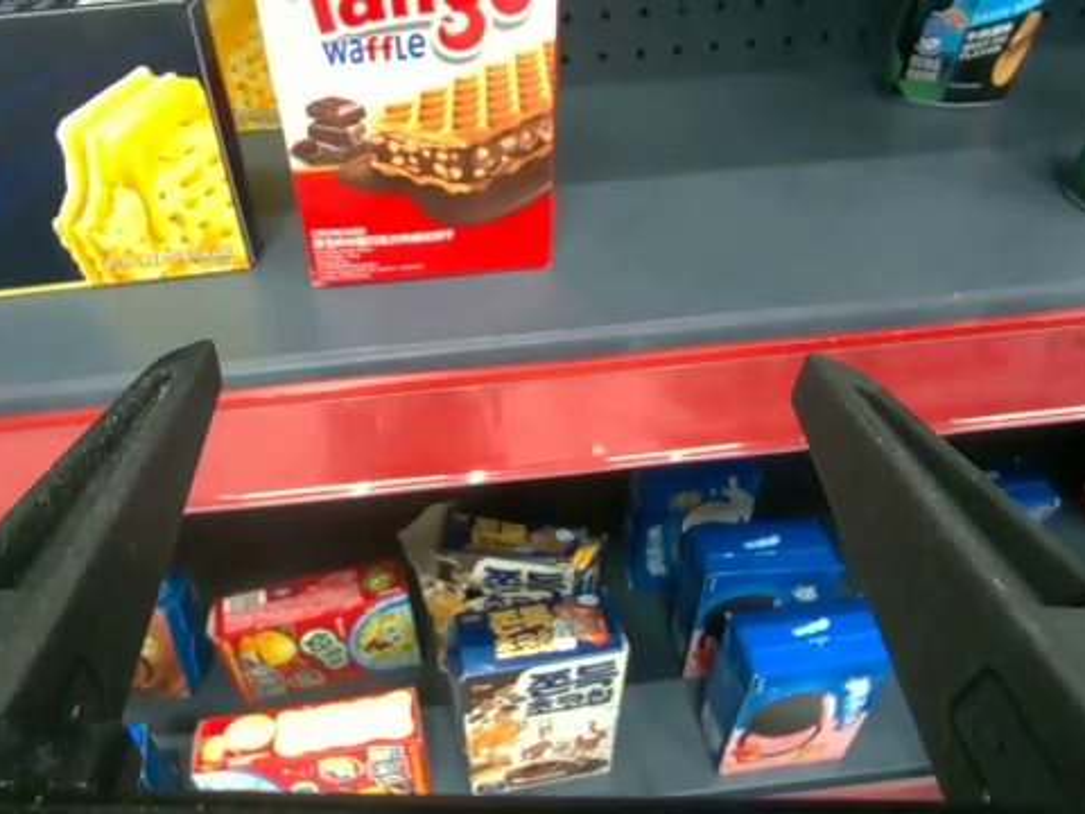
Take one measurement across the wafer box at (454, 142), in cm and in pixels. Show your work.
Physical size: about 9.5 cm
Endpoints: (285, 142), (554, 142)
Size in the image = 554 - 285 = 269 px
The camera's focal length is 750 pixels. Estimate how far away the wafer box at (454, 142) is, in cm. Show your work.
Distance = focal length * physical size / size in the image = 750 * 9.5 / 269 = 26.5 cm
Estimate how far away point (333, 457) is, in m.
0.26
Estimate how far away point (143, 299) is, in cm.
30.0
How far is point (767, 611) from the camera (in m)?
0.49
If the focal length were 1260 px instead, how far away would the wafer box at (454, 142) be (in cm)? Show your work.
Distance = focal length * physical size / size in the image = 1260 * 9.5 / 269 = 44.5 cm
